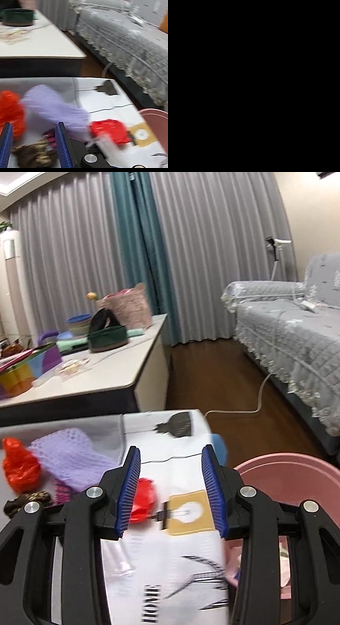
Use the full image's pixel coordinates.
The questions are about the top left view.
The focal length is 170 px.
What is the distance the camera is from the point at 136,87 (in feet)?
3.237

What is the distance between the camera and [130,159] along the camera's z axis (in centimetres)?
29.7

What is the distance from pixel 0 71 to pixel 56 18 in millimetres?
2020

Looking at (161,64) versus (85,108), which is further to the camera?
(161,64)

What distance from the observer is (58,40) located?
504 millimetres

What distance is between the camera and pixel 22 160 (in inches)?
8.44

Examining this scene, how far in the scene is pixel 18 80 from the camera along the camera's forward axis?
358 mm

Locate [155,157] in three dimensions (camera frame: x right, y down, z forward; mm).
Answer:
(158, 145, 300)

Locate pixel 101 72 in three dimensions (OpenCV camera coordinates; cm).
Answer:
(13.9, -9.1, 134.4)

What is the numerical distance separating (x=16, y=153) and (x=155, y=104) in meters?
0.784

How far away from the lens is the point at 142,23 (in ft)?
4.189

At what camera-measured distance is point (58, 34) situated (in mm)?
573

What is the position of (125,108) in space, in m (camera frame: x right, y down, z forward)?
(0.107, 0.061, 0.417)

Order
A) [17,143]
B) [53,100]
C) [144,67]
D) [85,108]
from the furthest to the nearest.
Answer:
[144,67] → [85,108] → [53,100] → [17,143]

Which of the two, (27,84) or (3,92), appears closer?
(3,92)

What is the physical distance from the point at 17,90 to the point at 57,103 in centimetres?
10.9

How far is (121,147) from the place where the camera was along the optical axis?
1.044 feet

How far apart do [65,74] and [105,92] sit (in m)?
0.120

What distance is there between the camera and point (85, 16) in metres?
1.577

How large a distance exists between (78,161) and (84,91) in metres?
0.353

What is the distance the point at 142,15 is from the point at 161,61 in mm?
1161

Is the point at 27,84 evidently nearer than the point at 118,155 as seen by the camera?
No

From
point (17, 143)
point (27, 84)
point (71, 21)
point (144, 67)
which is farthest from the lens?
point (71, 21)
